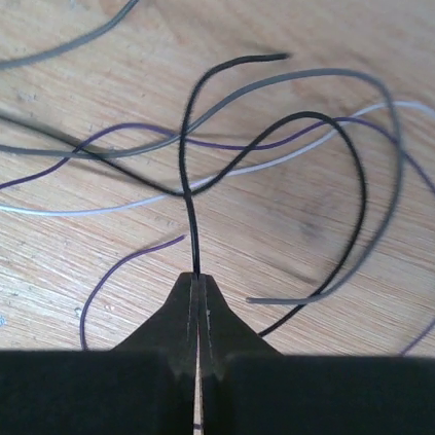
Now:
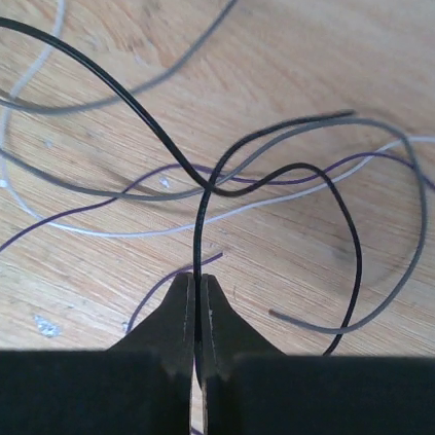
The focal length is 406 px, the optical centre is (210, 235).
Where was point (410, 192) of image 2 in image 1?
[382, 163]
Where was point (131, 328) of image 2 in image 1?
[85, 314]
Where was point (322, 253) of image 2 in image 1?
[288, 229]
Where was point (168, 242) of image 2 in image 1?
[120, 220]
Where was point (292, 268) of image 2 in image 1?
[257, 246]
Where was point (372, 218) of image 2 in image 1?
[341, 191]
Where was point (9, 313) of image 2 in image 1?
out of view
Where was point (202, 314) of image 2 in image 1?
on the gripper
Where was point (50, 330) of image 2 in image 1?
out of view
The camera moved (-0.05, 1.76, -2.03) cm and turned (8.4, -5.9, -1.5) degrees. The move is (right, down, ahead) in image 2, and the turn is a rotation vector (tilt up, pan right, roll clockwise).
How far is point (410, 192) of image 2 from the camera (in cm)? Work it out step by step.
Match in image 1: (382, 163)
Lens distortion: small
With the camera's turn undone = (382, 163) rotated by (-8.4, 5.9, 1.5) degrees = (432, 226)
Shift in y = 226 − 192 = 34 px
Pixels from centre = 226 − 235 = -9 px
Depth = (focal length × move down − pixels from centre × move ahead) / shift = (406 × 1.76 − (-9) × (-2.03)) / 34 = (714.56 − 18.27) / 34 = 696.29 / 34 = 20.5 cm
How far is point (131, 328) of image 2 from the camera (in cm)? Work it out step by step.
Match in image 1: (85, 314)
Lens distortion: small
With the camera's turn undone = (85, 314) rotated by (-8.4, 5.9, 1.5) degrees = (123, 372)
Shift in y = 372 − 328 = 44 px
Pixels from centre = 372 − 235 = 137 px
Depth = (focal length × move down − pixels from centre × move ahead) / shift = (406 × 1.76 − 137 × (-2.03)) / 44 = (714.56 − (-278.11)) / 44 = 992.67 / 44 = 22.6 cm
